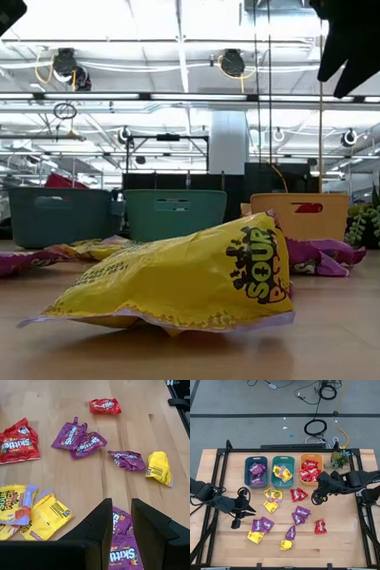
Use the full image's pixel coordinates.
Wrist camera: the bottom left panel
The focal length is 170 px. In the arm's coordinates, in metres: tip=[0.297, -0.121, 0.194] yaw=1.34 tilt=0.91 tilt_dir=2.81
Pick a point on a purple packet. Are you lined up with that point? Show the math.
Purple packet: pixel (120, 541)
Spot straight below the gripper: (100, 553)
Error right in the picture: about 0.030 m
Error up in the picture: about 0.015 m
Picture right, in the arm's axes = (cos(yaw), sin(yaw)) = (cos(1.34), sin(1.34)) = (0.229, 0.973)
Picture up, in the arm's axes = (-sin(yaw), cos(yaw)) = (-0.973, 0.229)
Move = error right * picture right + error up * picture up = 0.030 * (0.229, 0.973) + 0.015 * (-0.973, 0.229) = (-0.008, 0.033) m
New position = tip + move = (0.297, -0.121) + (-0.008, 0.033) = (0.289, -0.088) m
Length of the move = sqrt((-0.008)^2 + 0.033^2) = 0.034 m
Lined up (within 0.02 m)? 0.034 >= 0.02, so no
